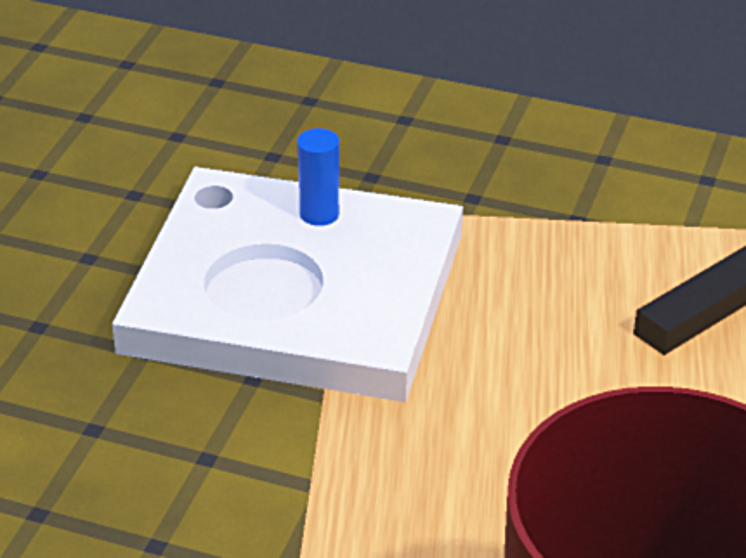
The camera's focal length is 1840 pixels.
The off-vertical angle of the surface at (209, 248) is 90°.
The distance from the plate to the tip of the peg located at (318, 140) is 3.8 cm.
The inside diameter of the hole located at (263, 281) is 4.9 cm.
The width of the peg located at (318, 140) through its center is 1.7 cm.
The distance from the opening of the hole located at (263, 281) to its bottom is 0.8 cm.
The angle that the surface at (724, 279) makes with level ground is 0°.
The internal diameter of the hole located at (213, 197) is 1.7 cm.
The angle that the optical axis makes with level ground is 39°.
